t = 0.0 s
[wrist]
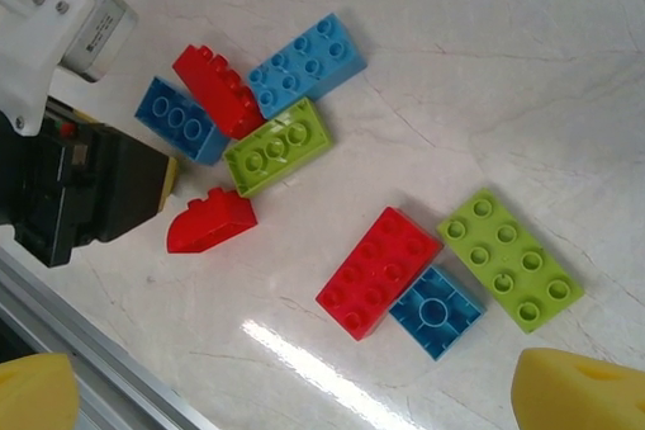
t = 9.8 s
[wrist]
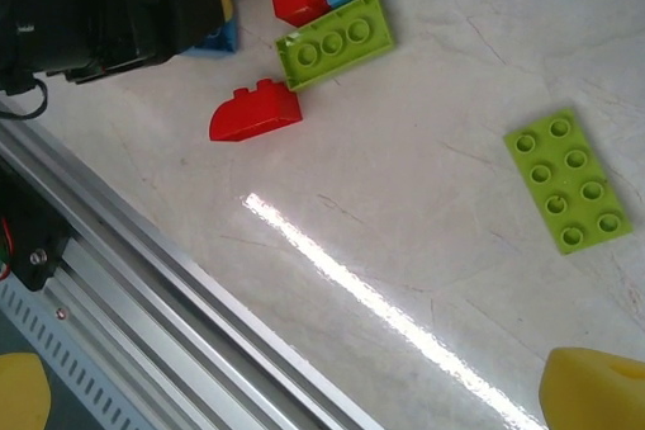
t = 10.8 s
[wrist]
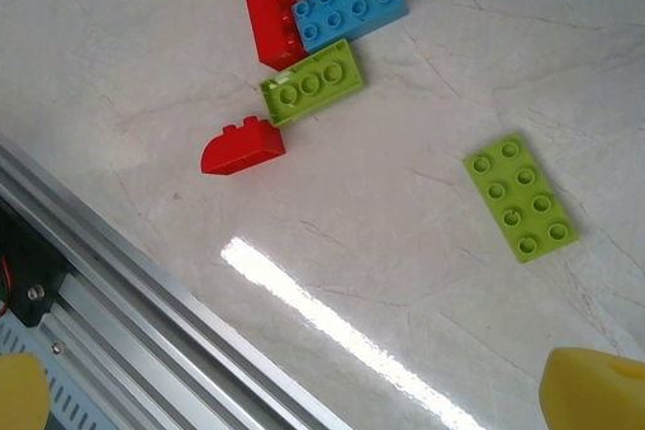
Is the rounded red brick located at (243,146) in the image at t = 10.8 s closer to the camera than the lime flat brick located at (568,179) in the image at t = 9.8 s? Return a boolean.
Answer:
false
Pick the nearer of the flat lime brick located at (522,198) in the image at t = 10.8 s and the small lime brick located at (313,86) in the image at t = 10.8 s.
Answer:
flat lime brick
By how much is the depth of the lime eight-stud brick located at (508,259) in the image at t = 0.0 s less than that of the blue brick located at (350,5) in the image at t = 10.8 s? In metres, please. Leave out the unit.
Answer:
0.061
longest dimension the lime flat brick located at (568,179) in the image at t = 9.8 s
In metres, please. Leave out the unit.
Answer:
0.063
